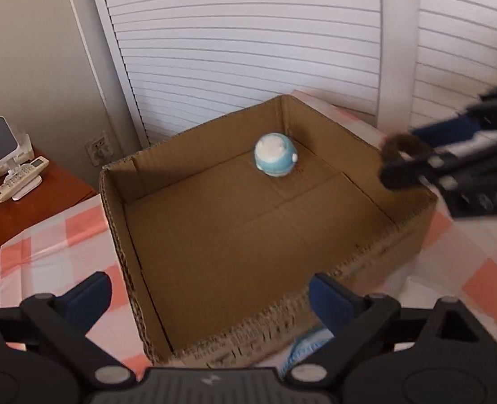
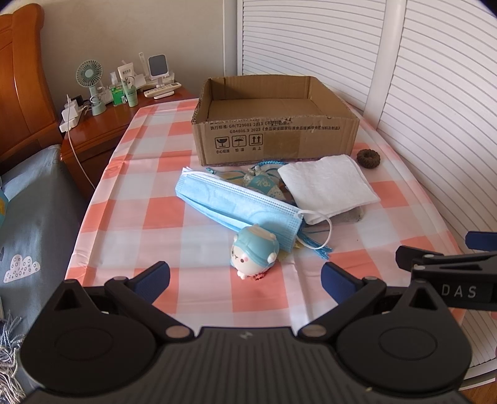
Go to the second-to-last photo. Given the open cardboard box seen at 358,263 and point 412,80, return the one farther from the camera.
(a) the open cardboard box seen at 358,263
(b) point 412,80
(b) point 412,80

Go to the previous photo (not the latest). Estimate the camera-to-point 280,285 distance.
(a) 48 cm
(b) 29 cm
(b) 29 cm

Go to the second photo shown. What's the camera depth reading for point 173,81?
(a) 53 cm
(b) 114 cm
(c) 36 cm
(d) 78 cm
(d) 78 cm

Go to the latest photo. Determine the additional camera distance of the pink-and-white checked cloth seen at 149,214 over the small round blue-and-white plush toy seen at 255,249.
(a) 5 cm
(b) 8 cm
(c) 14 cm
(b) 8 cm

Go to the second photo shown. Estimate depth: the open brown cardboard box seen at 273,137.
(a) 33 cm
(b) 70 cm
(a) 33 cm

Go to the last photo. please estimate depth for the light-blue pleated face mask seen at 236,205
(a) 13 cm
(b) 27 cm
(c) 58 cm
(b) 27 cm

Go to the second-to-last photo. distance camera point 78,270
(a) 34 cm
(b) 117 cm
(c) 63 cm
(a) 34 cm

